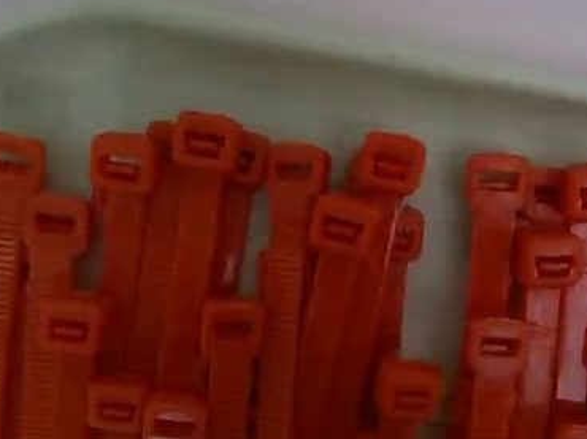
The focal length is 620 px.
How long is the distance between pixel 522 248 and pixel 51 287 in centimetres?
7.4

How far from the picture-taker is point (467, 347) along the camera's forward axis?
95 mm

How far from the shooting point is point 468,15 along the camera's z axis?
103 mm

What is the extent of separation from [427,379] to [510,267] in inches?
0.88

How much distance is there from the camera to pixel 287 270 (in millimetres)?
97

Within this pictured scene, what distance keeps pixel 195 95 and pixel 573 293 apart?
68mm

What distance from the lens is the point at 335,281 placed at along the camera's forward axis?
3.80 inches

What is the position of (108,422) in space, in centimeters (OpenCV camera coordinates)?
(-2.9, 3.2, 9.8)

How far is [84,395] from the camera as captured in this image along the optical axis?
99 millimetres

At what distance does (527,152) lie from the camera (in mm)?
98

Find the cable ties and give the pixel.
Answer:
[213, 308]

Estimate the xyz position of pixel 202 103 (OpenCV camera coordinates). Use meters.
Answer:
(-0.014, -0.018, 0.100)

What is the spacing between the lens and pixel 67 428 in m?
0.10

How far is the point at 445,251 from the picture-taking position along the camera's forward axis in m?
0.10

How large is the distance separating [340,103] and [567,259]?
0.04m
